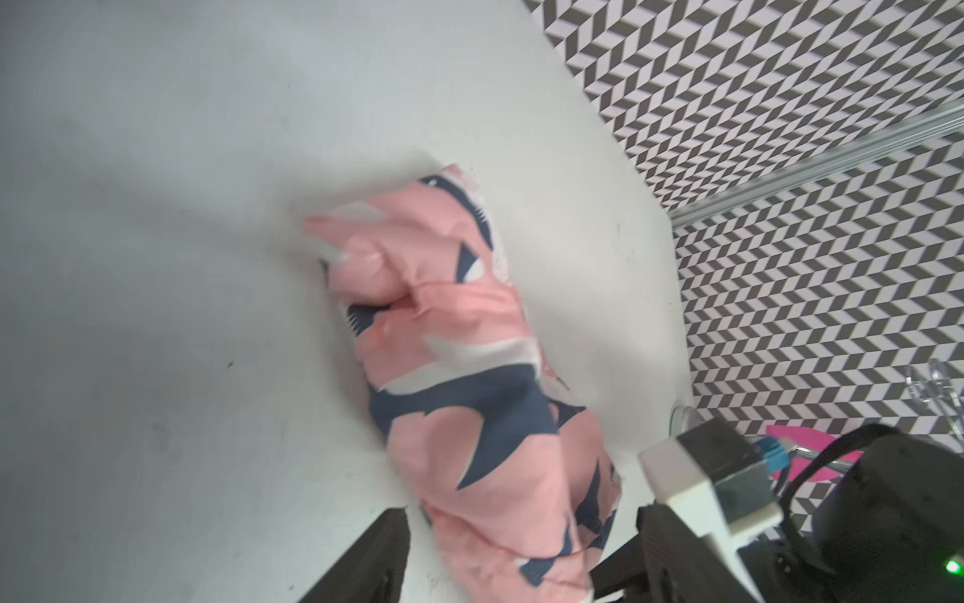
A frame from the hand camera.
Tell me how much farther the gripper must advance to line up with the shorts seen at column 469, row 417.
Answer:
The shorts seen at column 469, row 417 is 4.6 cm ahead.
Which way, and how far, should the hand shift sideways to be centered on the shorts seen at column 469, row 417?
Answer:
1.2 cm to the left, approximately.
